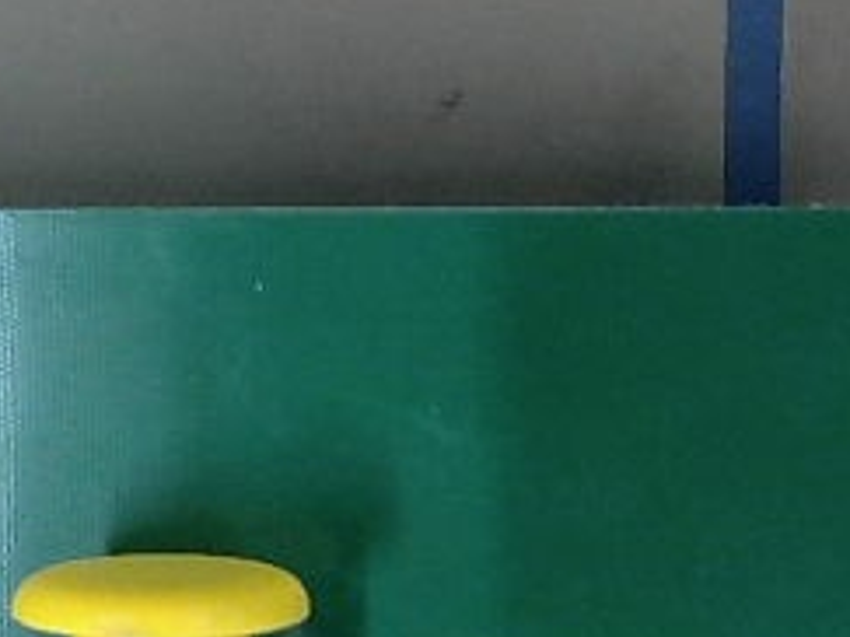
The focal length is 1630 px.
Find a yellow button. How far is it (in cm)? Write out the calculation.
Location: (183, 617)
Edges: (15, 617), (306, 617)
Span in pixels = 306 - 15 = 291 px
True span ~ 3.8 cm
Depth = focal length * true span / span in pixels = 1630 * 3.8 / 291 = 21.3 cm
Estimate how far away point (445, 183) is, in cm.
30.1
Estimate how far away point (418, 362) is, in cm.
23.2
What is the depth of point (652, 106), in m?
0.299
